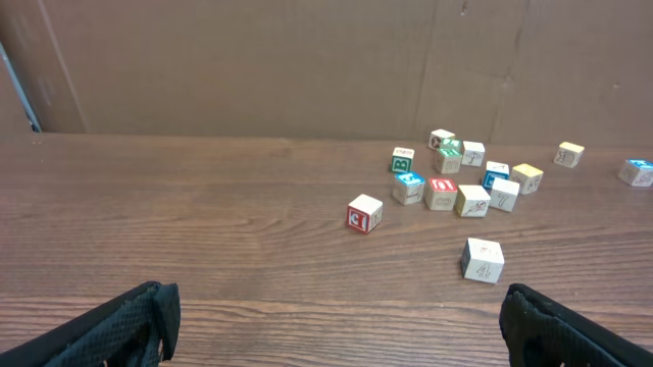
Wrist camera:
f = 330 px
**Question:** Of the whitish cube near (x=409, y=181) and the wooden cube near (x=482, y=260), which is a longer way from the camera?
**Answer:** whitish cube

**Question:** What's the actual width across the whitish cube near (x=409, y=181) (cm)? Digits only.
**Answer:** 3.9

